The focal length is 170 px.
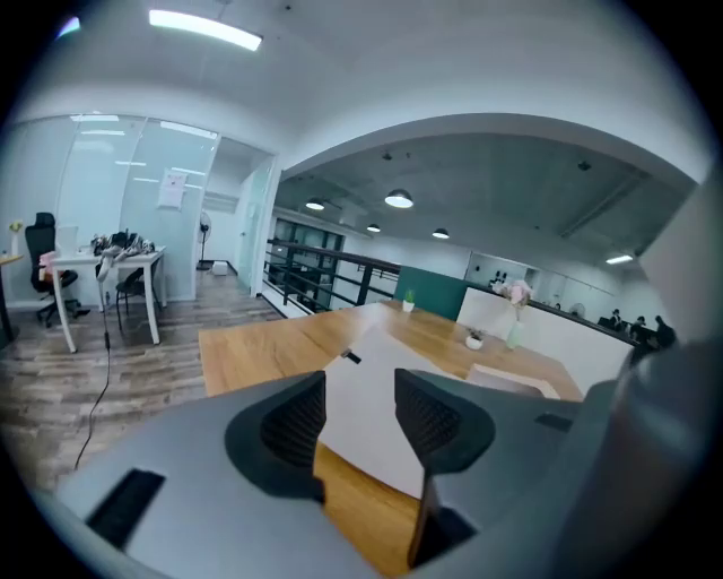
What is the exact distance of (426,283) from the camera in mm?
974

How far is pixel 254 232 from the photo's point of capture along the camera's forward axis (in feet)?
8.056

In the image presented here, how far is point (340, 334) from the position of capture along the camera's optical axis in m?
0.513

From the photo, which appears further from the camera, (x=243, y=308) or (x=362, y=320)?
(x=243, y=308)

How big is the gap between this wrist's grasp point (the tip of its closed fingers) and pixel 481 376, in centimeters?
35.1

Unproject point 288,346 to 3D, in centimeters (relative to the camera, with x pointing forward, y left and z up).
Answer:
(39.3, 17.7, -14.4)

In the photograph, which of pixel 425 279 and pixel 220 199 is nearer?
pixel 425 279

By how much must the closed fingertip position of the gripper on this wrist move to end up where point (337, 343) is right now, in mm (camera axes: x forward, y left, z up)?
(350, 72, -99)

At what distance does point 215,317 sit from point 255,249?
121.5 cm

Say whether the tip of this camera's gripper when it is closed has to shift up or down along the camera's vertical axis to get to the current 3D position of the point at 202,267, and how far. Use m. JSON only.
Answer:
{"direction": "up", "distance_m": 0.593}

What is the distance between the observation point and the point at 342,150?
1602 millimetres

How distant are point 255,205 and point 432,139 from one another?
10.818ft

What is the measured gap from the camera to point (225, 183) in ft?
11.397

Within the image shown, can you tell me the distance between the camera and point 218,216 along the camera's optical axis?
3771 millimetres

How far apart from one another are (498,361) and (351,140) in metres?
2.053

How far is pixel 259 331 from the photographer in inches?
16.52

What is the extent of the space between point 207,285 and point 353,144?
3308 millimetres

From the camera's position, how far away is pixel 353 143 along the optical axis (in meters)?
1.432

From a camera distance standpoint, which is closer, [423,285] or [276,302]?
[423,285]

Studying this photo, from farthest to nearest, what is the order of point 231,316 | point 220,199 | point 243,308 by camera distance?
point 220,199 → point 243,308 → point 231,316

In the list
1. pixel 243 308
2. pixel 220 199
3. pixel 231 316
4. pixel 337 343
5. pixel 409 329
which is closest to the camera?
pixel 337 343

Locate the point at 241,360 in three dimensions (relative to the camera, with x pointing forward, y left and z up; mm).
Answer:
(302, 251, -152)

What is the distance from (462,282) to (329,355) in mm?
785

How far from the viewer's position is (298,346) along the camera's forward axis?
40.3 cm

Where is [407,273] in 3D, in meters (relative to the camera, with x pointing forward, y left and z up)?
(1.070, -0.303, 0.099)

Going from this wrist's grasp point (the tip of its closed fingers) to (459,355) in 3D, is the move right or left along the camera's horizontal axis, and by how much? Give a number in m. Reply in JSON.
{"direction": "right", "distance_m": 0.319}

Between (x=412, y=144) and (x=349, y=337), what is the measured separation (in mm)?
3692
